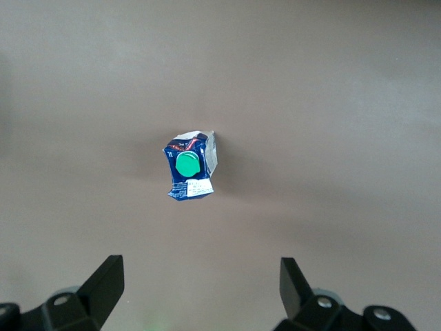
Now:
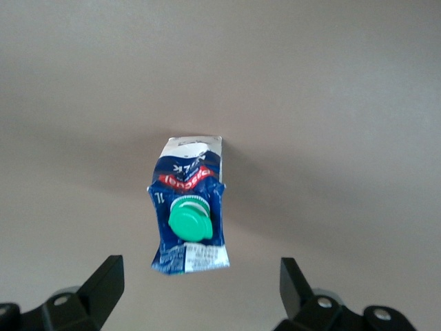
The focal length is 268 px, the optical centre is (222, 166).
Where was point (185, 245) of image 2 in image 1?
[187, 181]
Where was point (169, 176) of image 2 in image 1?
[175, 146]
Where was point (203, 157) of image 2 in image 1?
[196, 135]
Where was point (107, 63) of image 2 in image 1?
[134, 90]
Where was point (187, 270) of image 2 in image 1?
[189, 196]
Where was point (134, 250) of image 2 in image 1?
[159, 222]
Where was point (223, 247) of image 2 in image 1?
[208, 179]
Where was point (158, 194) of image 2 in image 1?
[169, 152]
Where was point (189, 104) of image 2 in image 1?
[189, 110]
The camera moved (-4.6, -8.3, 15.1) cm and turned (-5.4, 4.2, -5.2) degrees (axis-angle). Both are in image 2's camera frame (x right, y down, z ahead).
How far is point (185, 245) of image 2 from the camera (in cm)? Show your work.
In image 1: (187, 181)
Lens distortion: small
Without the rotation = (187, 181) rotated by (5.4, -4.2, 5.2) degrees = (167, 152)
Shift in y = 152 - 245 = -93 px
Pixels from centre = 152 - 166 = -14 px
Depth = (focal length * move down - pixels from centre * move ahead) / shift = (268 * (-8.3) - (-14) * 15.1) / (-93) = (-2224.4 - (-211.4)) / (-93) = -2013 / (-93) = 21.6 cm
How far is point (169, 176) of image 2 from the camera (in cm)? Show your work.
In image 1: (175, 146)
Lens distortion: small
Without the rotation = (175, 146) rotated by (5.4, -4.2, 5.2) degrees = (157, 115)
Shift in y = 115 - 176 = -61 px
Pixels from centre = 115 - 166 = -51 px
Depth = (focal length * move down - pixels from centre * move ahead) / shift = (268 * (-8.3) - (-51) * 15.1) / (-61) = (-2224.4 - (-770.1)) / (-61) = -1454.3 / (-61) = 23.8 cm
